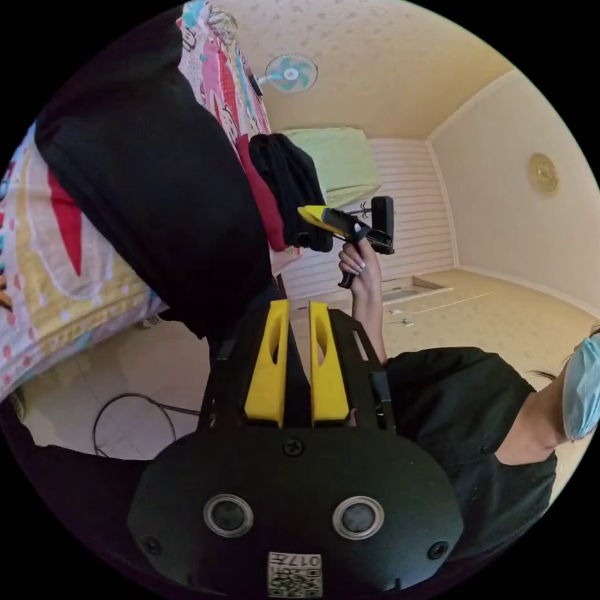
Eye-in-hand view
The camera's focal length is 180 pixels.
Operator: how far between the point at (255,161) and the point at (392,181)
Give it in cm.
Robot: Around 256.6 centimeters.
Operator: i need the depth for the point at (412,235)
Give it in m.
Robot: Around 2.259 meters.
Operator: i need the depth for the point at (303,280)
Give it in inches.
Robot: Around 111.6 inches.
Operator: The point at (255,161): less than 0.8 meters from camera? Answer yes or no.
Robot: Yes.
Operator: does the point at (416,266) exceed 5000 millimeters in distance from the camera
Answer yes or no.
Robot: No.
